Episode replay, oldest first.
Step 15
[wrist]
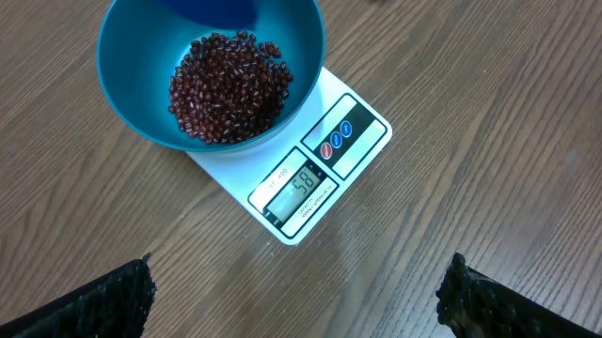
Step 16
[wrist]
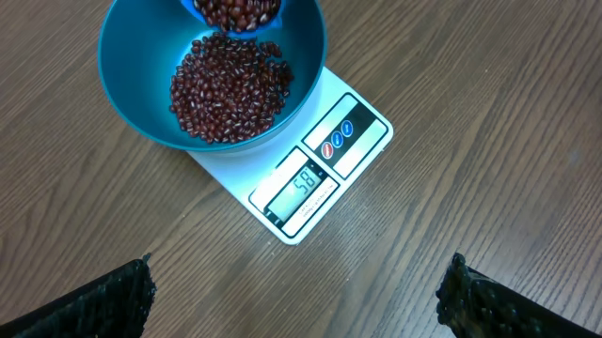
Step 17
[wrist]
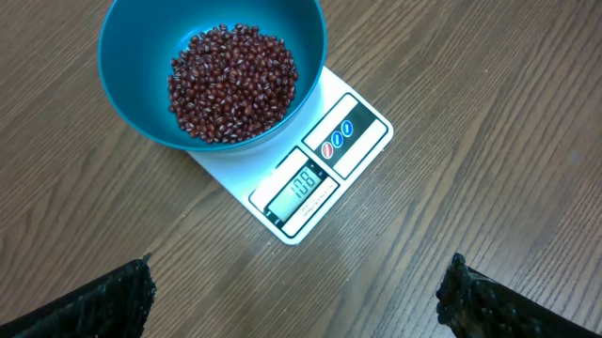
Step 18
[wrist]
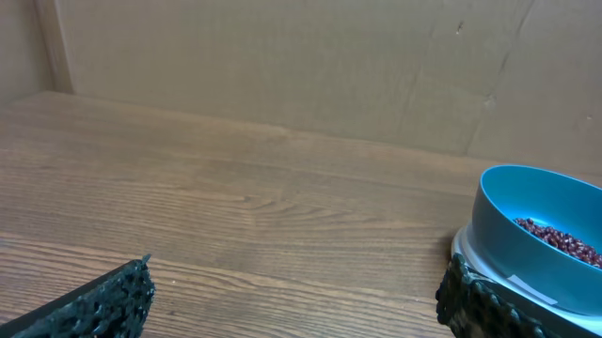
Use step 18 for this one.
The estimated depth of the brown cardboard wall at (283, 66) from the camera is 0.554m.
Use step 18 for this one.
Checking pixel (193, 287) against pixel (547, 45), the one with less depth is pixel (193, 287).
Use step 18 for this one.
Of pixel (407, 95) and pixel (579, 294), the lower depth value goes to pixel (579, 294).
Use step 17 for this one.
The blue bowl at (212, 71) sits 0.265m from the camera.
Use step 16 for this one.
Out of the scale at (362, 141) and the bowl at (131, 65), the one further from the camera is the scale.
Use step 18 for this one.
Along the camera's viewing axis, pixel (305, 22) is 0.515m out.
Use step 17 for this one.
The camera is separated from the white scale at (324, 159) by 0.286m.
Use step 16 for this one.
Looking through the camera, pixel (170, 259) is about 0.289m away.
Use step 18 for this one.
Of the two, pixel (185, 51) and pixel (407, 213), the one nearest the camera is pixel (407, 213).
